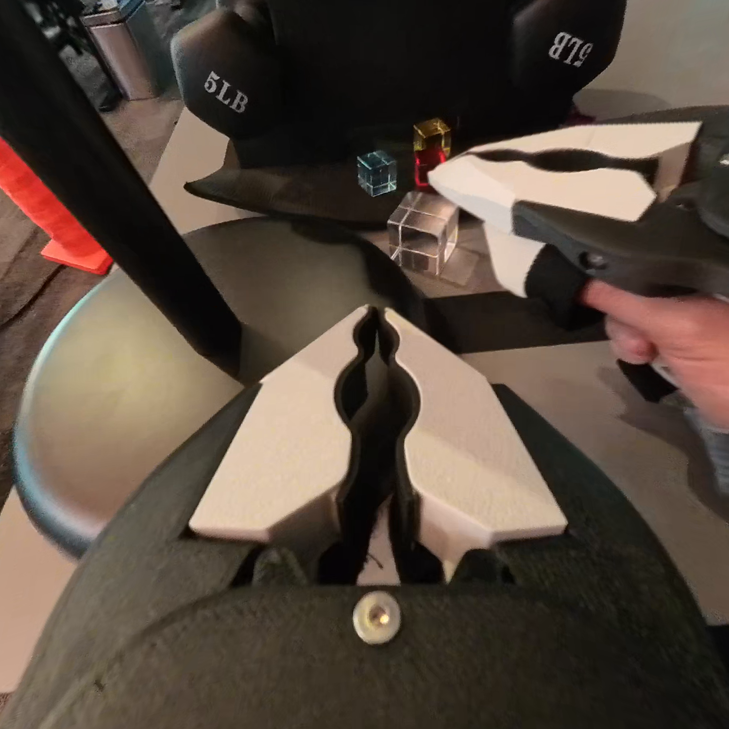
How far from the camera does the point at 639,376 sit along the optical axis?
0.610 ft

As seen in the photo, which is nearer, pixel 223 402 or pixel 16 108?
pixel 16 108

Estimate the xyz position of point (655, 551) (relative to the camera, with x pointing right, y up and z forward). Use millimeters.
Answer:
(46, -29, 61)

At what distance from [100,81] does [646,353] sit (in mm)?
3409

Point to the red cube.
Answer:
[427, 167]

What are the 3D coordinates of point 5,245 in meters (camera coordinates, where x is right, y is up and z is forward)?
(-1.410, 0.475, 1.596)

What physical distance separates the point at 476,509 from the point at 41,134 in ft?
0.527

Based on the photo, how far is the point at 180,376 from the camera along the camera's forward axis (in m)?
0.216

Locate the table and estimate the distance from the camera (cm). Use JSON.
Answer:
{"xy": [572, 389], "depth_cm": 21.9}

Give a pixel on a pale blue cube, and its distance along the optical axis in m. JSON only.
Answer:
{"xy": [377, 173], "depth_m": 0.310}

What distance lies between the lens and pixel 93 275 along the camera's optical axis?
4.703ft

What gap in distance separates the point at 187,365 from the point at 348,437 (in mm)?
166

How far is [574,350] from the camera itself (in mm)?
232

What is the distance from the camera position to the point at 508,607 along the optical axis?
0.052m

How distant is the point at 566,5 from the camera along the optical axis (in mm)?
240

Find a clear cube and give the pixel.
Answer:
(423, 237)

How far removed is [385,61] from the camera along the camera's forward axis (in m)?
0.304

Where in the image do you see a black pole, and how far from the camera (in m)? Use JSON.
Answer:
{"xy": [68, 127], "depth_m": 0.123}

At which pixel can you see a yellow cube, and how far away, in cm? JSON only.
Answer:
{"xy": [431, 132], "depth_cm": 33.3}

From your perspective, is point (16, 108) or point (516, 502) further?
point (16, 108)

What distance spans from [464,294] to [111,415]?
220 mm

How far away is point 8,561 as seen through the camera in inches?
8.23

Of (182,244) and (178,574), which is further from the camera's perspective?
(182,244)
